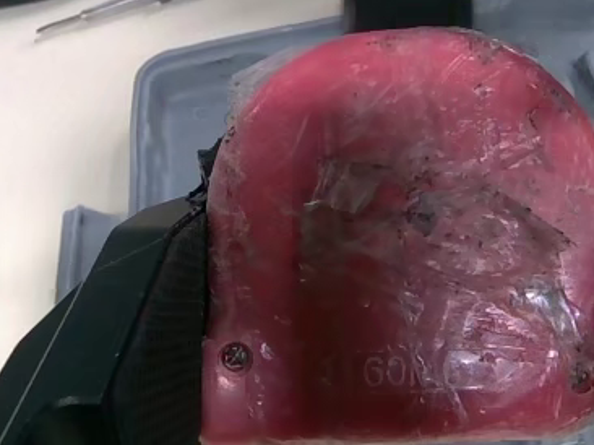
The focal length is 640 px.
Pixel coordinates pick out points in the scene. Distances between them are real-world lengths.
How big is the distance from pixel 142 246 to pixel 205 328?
0.050ft

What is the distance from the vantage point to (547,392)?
8.2 centimetres

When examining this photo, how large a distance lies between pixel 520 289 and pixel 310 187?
3.0cm

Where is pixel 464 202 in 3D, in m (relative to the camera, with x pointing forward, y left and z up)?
(0.084, -0.022, 0.003)

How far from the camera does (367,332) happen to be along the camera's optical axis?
0.085 m

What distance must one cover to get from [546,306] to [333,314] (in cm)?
2.8

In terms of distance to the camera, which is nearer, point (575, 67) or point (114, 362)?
point (114, 362)

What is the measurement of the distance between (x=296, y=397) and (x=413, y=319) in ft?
0.060

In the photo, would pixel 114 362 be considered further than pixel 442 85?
No

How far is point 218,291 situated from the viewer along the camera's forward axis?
0.088m

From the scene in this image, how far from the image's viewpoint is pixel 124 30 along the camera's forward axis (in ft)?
1.009

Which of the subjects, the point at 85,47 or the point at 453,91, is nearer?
the point at 453,91

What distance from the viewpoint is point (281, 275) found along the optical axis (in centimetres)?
8.6

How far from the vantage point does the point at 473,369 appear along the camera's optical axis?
82 mm

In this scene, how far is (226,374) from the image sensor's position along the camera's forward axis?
0.087m

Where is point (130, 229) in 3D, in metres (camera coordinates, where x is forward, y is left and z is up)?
(0.085, 0.021, -0.001)

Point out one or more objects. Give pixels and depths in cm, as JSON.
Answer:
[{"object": "red tape measure", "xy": [408, 291], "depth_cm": 8.4}]

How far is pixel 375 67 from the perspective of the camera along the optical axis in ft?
0.284
